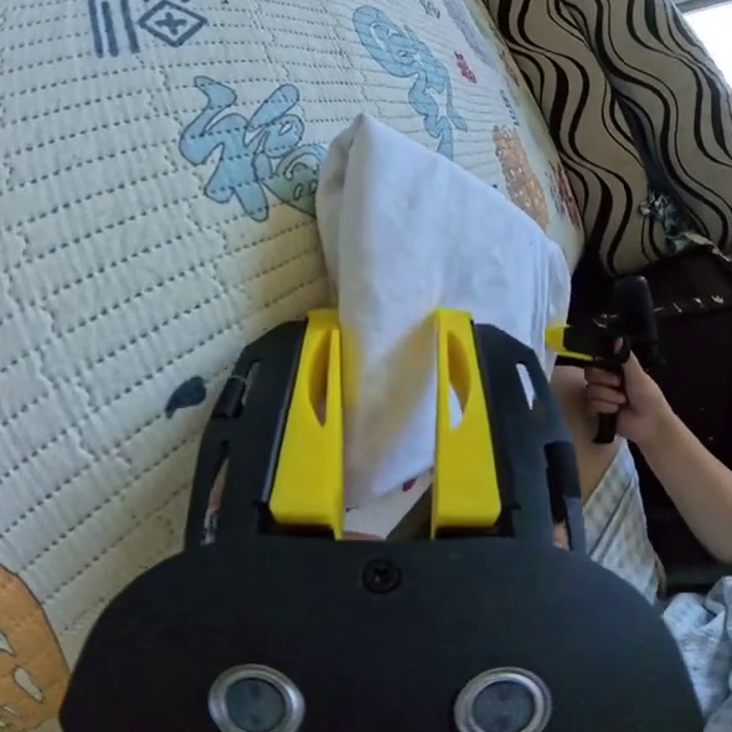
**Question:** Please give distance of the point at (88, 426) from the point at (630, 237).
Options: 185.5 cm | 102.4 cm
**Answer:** 102.4 cm

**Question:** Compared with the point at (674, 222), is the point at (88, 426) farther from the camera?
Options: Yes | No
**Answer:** No

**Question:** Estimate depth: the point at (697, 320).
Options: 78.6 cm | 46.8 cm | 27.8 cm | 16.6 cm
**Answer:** 46.8 cm

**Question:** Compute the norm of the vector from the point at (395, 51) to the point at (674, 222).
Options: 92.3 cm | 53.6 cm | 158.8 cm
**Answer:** 92.3 cm

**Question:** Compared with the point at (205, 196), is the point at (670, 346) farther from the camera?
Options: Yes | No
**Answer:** Yes

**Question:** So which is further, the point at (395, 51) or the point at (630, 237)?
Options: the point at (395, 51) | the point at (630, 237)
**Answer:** the point at (630, 237)

